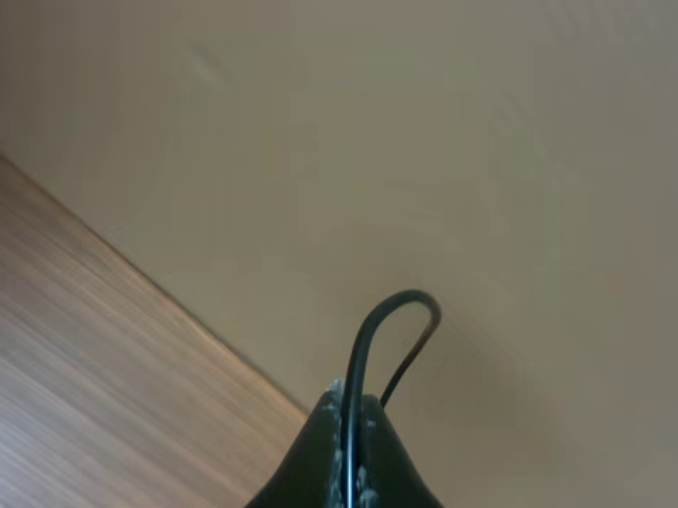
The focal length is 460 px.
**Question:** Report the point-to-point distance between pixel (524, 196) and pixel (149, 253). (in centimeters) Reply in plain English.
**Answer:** My estimate is 32.3 centimeters.

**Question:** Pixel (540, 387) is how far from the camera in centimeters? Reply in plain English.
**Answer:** The camera is 30.0 centimeters from pixel (540, 387).

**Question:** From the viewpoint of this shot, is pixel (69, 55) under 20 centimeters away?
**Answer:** no

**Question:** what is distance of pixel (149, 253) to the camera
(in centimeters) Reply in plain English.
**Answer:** Somewhere near 41.4 centimeters.

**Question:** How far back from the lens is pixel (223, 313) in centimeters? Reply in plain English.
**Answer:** It's about 41.5 centimeters away.

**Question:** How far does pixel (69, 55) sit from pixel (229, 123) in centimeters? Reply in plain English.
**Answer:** I get 12.7 centimeters.

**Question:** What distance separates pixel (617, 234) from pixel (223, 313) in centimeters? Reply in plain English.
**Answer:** Just about 31.7 centimeters.

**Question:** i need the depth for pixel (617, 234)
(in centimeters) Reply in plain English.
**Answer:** The depth is 21.9 centimeters.

